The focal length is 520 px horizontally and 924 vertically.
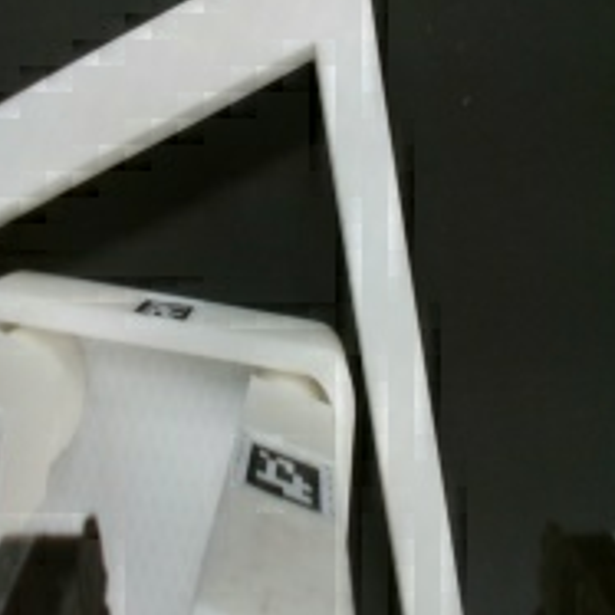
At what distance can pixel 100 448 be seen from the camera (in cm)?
22.1

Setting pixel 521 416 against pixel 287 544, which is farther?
pixel 521 416

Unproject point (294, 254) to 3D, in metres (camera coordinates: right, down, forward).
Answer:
(-0.006, -0.012, 0.218)

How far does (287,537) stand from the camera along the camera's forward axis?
0.383 feet

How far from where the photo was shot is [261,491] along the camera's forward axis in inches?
5.10

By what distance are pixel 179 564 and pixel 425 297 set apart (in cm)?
12.4

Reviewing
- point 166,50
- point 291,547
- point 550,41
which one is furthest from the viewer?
point 550,41

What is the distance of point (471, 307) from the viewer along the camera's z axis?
22.1 cm

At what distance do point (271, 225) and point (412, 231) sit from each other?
5.9 cm

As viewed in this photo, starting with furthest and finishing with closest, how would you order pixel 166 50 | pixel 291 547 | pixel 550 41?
pixel 550 41 → pixel 166 50 → pixel 291 547

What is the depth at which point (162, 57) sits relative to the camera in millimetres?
184

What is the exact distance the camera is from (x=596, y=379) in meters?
0.22

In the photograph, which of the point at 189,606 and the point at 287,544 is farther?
the point at 189,606

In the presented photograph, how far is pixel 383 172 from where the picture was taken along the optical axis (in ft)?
0.61

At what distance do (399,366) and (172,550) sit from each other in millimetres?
109

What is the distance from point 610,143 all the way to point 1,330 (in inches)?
9.45

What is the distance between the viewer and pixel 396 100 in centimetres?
21.4

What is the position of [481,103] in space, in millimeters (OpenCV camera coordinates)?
(71, -47, 214)

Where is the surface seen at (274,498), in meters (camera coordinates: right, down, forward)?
(-0.008, 0.027, 0.129)

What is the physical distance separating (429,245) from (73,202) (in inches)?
5.87

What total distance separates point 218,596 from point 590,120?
19.2 cm

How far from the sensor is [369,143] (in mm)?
187

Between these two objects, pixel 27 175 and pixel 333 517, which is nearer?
pixel 333 517
